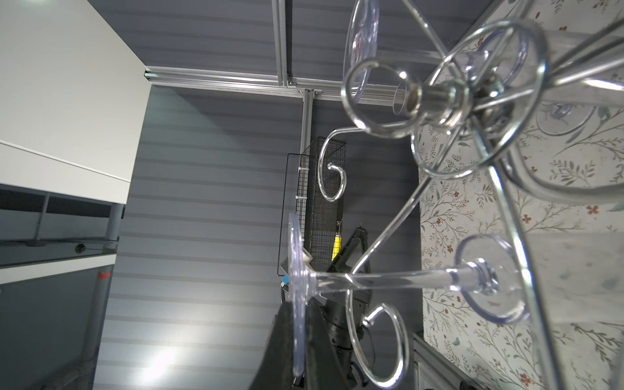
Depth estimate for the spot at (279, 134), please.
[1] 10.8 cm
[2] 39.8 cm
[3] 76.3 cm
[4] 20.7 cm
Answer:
[3] 76.3 cm
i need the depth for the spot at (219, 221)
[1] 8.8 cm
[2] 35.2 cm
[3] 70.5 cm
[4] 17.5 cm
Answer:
[3] 70.5 cm
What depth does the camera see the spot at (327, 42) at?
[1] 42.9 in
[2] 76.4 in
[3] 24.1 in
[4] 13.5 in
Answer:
[3] 24.1 in
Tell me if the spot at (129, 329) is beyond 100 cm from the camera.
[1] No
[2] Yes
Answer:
[1] No
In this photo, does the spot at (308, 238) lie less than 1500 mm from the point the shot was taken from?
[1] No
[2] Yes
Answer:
[2] Yes
